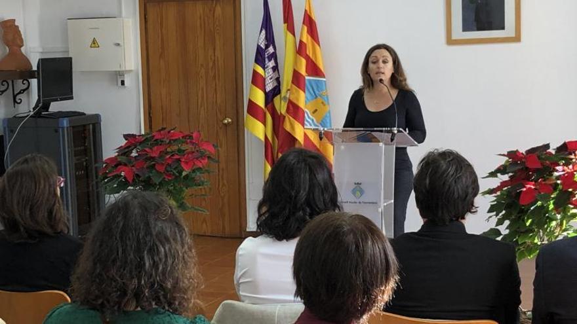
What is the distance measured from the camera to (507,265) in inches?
82.8

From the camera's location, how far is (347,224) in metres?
1.43

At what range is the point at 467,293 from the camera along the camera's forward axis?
206cm

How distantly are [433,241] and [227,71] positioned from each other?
4.36 m

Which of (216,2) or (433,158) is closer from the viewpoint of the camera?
(433,158)

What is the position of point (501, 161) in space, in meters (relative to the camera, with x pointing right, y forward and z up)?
(1.57, 5.46, 0.00)

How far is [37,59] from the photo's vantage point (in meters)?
6.83

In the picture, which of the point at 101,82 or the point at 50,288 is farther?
the point at 101,82

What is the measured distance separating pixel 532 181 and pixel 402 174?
1.82 m

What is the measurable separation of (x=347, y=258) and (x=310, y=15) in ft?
15.1

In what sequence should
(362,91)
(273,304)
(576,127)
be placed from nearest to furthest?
(273,304) < (362,91) < (576,127)

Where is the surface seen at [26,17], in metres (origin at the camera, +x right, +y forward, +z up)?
(-2.40, 6.82, 1.33)

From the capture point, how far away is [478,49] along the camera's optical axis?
215 inches

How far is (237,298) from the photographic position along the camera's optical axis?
4.57 metres

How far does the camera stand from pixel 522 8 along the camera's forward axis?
5348mm

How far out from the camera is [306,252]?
1.42 metres

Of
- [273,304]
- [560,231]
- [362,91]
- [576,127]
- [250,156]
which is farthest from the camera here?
[250,156]

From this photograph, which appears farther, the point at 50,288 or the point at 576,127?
the point at 576,127

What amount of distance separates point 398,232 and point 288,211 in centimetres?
203

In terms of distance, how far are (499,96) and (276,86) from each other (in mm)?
1734

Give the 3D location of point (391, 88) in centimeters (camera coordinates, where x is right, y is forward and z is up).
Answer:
(60, 436, 43)

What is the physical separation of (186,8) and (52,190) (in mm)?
4011

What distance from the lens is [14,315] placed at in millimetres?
2232
